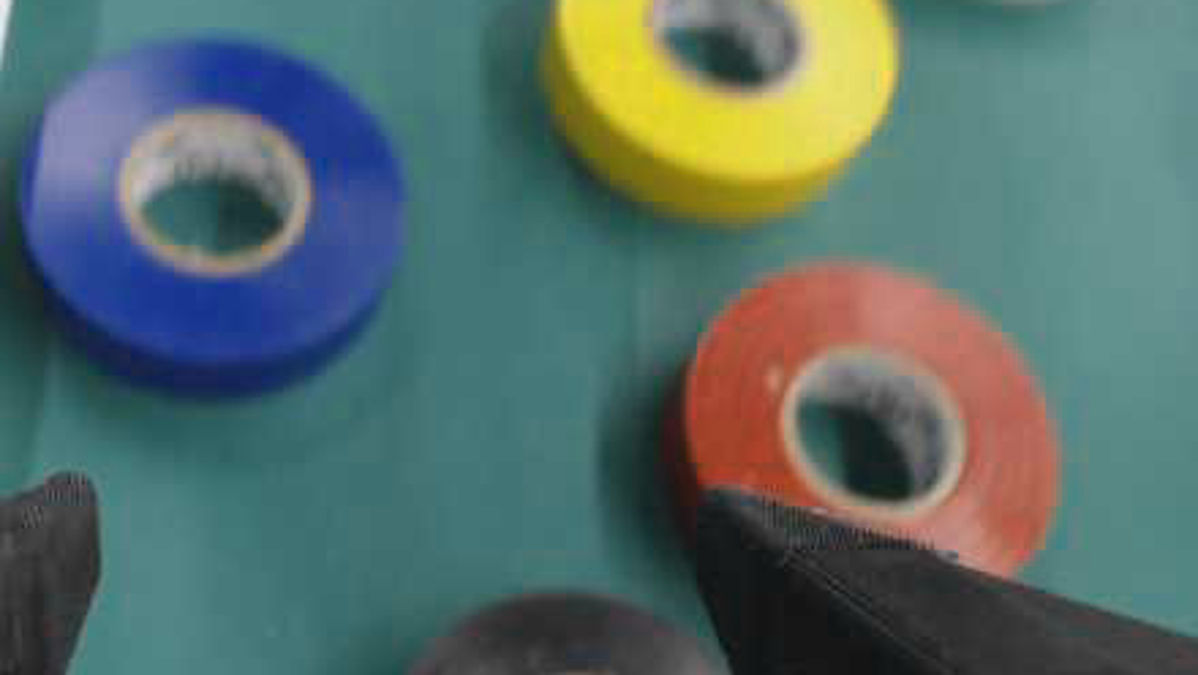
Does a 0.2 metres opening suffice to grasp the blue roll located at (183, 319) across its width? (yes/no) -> Yes
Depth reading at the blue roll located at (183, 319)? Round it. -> About 0.32 metres
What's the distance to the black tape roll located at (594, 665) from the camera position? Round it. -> About 0.31 metres
